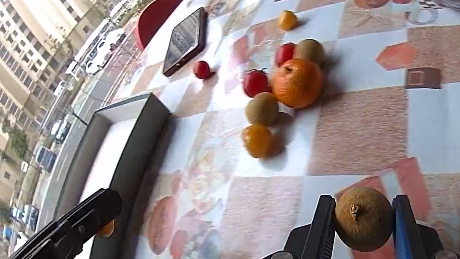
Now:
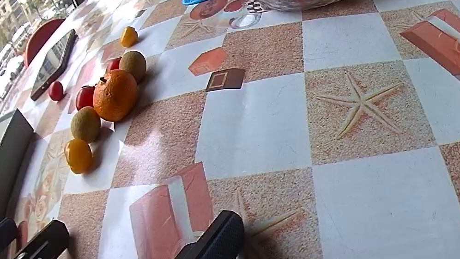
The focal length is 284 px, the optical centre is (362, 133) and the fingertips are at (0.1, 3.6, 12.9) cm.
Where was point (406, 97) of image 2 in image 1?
out of view
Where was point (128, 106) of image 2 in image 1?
[315, 95]
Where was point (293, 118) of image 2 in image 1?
out of view
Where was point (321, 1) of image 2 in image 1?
out of view
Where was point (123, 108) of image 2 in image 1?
[311, 97]
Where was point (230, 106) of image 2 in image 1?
[435, 106]
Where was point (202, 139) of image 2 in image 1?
[412, 135]
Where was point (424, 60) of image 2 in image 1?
out of view
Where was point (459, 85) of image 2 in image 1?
out of view
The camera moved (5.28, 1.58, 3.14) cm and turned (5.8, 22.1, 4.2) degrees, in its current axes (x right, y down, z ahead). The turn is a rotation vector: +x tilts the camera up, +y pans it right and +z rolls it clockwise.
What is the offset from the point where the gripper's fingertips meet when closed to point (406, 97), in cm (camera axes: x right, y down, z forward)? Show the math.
Match in image 1: out of view, so can't triangulate
Depth: about 15.7 cm
Right of the camera = (x - centre x) * depth / focal length = (406 - 362) * 15.7 / 284 = 2.4 cm
Down from the camera = (y - centre y) * depth / focal length = (97 - 133) * 15.7 / 284 = -2.0 cm
Offset = (right, down, depth) - fingertips = (2.4, -2.0, 15.7) - (0.1, 3.6, 12.9) = (2.3, -5.6, 2.8) cm
If I closed now, would that point be between the fingertips? no
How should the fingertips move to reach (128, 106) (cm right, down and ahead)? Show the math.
Match in image 1: (315, 95)
Lens distortion: too large to triangulate
Depth: about 14.7 cm
Right of the camera: about -16.2 cm
Down from the camera: about -1.9 cm
Offset = (right, down, depth) - fingertips = (-16.2, -1.9, 14.7) - (0.1, 3.6, 12.9) = (-16.3, -5.5, 1.8) cm
If I closed now, would that point be between the fingertips? no
